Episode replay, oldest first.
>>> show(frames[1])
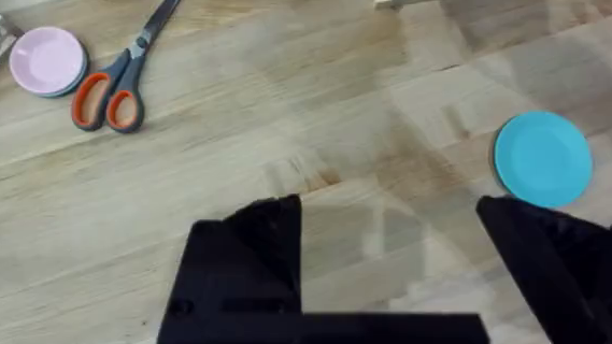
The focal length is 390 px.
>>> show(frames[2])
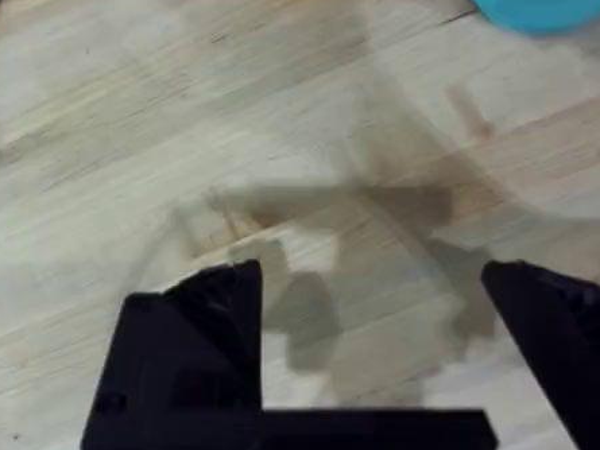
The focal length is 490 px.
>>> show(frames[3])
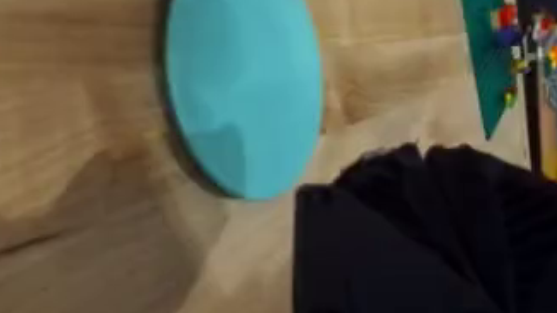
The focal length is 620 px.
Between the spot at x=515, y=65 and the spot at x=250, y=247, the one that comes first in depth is the spot at x=250, y=247.
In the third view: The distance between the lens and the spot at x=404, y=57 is 0.44 meters.
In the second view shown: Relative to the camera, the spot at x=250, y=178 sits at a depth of 0.36 meters.
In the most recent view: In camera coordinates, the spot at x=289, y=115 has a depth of 0.30 meters.
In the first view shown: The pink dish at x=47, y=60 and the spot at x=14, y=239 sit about 0.20 meters from each other.
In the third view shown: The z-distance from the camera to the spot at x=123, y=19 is 0.22 meters.
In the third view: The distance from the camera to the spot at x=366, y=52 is 0.39 meters.
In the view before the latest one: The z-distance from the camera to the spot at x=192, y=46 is 0.37 meters.
